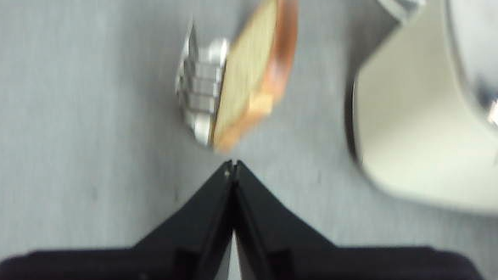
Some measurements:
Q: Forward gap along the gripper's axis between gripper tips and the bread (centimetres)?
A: 17.4 centimetres.
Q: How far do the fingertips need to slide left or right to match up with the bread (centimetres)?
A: Right: 2.2 centimetres.
